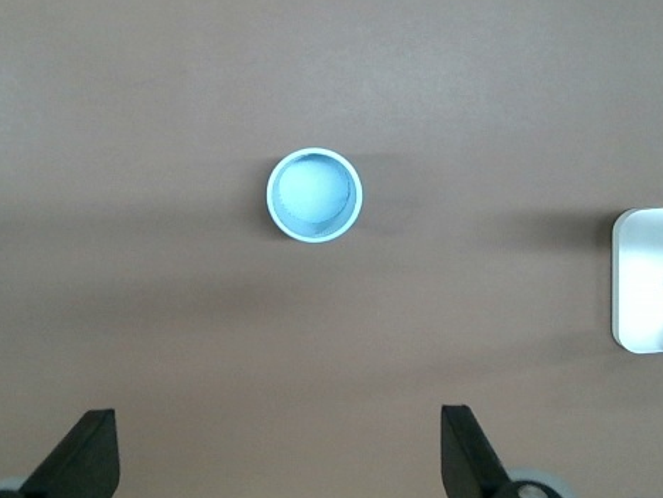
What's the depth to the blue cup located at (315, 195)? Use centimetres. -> The depth is 60.3 cm.
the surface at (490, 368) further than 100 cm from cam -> Nope
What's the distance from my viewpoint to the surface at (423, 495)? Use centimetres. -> Maybe 69.2 cm.
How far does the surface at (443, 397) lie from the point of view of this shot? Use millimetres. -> Roughly 667 mm.
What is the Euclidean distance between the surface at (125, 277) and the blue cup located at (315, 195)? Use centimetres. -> About 23.8 cm.
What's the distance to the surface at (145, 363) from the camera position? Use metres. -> The depth is 0.646 m.
